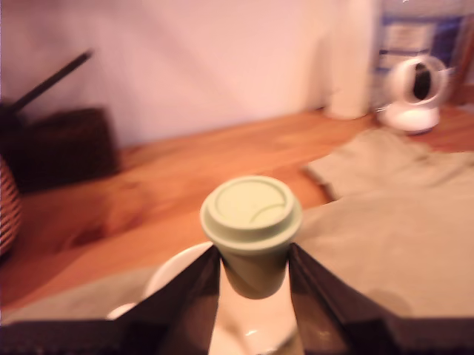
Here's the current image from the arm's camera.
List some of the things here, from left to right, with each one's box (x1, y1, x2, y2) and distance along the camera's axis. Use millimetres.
1. woven basket: [0, 156, 21, 255]; 314 mm
2. dark box: [0, 108, 119, 193]; 420 mm
3. beige cloth: [1, 266, 159, 325]; 254 mm
4. black stick: [7, 50, 93, 115]; 414 mm
5. beige cloth: [296, 129, 474, 317]; 335 mm
6. white cylindrical bottle: [325, 0, 379, 120]; 564 mm
7. white security camera: [380, 55, 449, 134]; 531 mm

